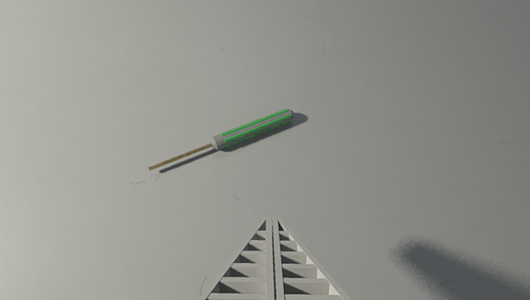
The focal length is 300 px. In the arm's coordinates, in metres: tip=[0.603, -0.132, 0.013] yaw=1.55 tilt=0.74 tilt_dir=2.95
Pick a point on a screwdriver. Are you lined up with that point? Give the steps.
Screwdriver: at (239, 134)
Where the gripper would land if it went straight down: (254, 246)
Error right in the picture ≈ -0.016 m
Error up in the picture ≈ 0.087 m
Picture right, in the arm's axes = (cos(yaw), sin(yaw)) = (cos(1.55), sin(1.55)) = (0.021, 1.000)
Picture up, in the arm's axes = (-sin(yaw), cos(yaw)) = (-1.000, 0.021)
Move = error right * picture right + error up * picture up = -0.016 * (0.021, 1.000) + 0.087 * (-1.000, 0.021) = (-0.087, -0.014) m
New position = tip + move = (0.603, -0.132) + (-0.087, -0.014) = (0.516, -0.146) m
Distance to move = sqrt((-0.087)^2 + (-0.014)^2) = 0.088 m
Lined up (within 0.02 m)? 0.088 >= 0.02, so no
